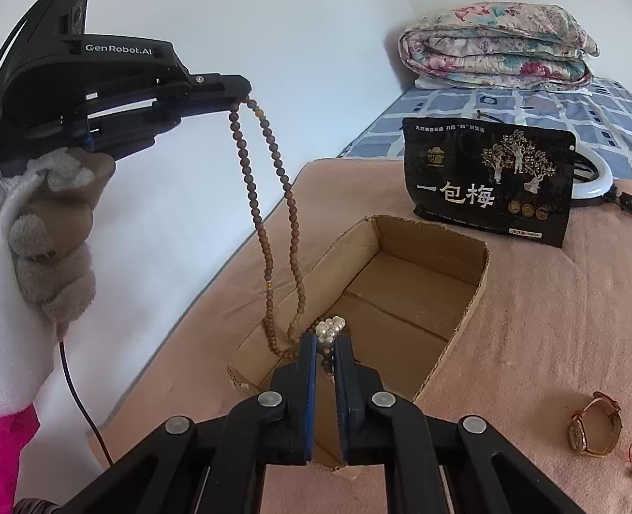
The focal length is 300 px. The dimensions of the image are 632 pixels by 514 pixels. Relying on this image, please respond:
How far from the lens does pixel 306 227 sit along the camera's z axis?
1.691 feet

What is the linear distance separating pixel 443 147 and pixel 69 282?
405 mm

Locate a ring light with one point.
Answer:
(600, 178)

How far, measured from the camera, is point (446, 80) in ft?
2.824

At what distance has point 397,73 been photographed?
37.67 inches

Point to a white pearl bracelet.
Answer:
(330, 328)

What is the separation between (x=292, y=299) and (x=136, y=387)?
1.038 ft

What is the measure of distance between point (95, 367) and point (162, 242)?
241mm

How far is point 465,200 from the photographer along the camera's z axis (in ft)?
1.173

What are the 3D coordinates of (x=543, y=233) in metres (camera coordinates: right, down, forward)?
(0.286, -0.032, 0.294)

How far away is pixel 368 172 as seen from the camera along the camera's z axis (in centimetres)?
57.2

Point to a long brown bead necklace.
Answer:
[258,219]

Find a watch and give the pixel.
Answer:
(595, 425)

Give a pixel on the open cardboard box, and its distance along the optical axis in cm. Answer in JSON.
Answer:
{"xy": [472, 261], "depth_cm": 29.6}

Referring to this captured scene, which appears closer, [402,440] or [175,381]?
[402,440]

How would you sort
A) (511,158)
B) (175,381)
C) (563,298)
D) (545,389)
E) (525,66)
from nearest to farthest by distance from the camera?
(545,389), (563,298), (511,158), (175,381), (525,66)

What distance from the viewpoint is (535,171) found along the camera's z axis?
0.904 ft

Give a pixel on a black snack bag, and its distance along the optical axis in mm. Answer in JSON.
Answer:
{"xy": [491, 178], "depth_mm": 322}

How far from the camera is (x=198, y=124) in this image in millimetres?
448

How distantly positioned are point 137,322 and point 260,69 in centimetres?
53.0

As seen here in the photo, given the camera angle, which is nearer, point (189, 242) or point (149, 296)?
point (149, 296)

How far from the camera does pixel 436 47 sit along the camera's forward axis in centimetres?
78.7

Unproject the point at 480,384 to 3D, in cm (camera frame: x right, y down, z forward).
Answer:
(15.5, 11.9, 23.2)
